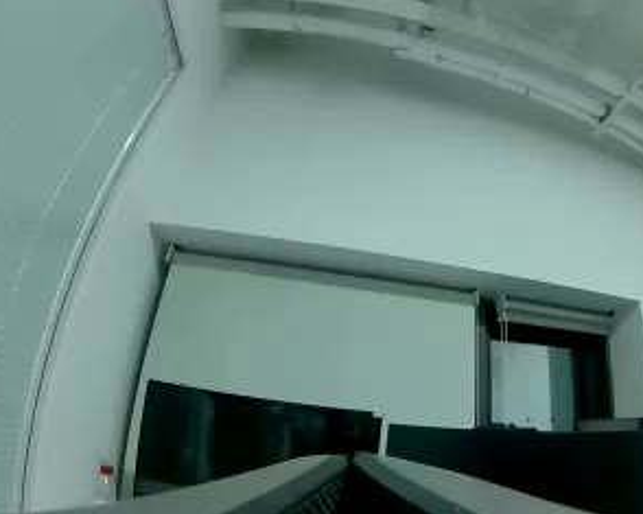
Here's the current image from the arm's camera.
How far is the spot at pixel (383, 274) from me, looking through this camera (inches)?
The spot at pixel (383, 274) sits about 50.5 inches away.
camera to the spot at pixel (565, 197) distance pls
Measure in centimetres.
About 141.3 centimetres.
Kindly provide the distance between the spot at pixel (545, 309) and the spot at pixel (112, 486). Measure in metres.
They're about 1.912 metres apart.
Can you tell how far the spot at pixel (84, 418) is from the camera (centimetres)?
It's about 84.5 centimetres away.
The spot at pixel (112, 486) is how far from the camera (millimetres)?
I'd estimate 912 millimetres.
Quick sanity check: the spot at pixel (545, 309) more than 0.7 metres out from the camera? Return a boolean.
True
